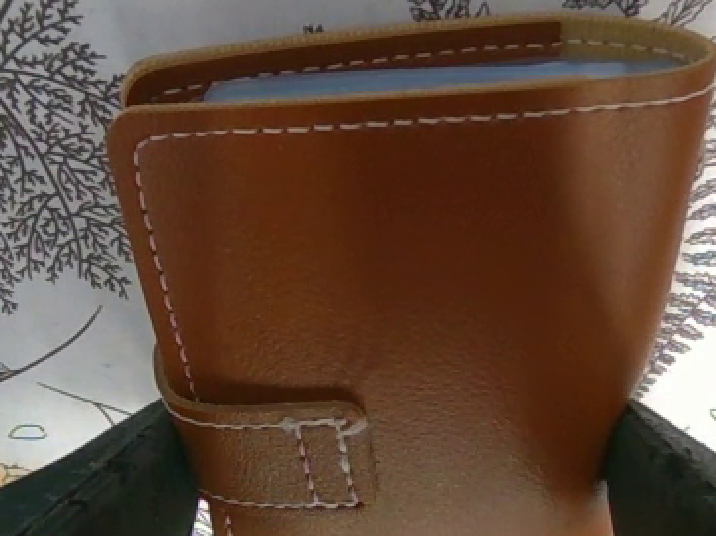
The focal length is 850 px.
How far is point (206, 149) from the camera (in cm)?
9.8
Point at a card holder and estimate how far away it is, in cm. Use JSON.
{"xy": [410, 242], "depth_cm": 10.4}
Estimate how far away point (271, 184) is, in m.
0.10
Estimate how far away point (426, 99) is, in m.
0.10
